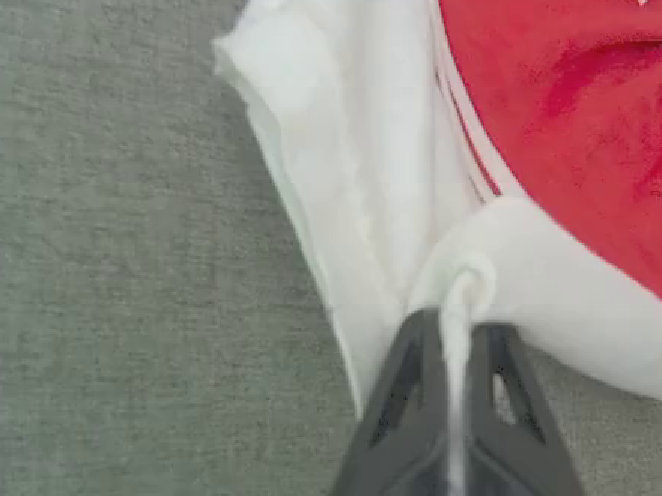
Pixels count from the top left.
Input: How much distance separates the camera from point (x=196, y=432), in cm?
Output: 14.7 cm
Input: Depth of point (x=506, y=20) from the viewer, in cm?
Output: 18.3 cm
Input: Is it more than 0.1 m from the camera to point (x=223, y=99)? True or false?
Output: true
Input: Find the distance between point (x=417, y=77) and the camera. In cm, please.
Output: 15.3 cm
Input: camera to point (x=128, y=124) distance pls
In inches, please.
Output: 6.1 in
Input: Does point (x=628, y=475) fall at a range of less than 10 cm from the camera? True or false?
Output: false
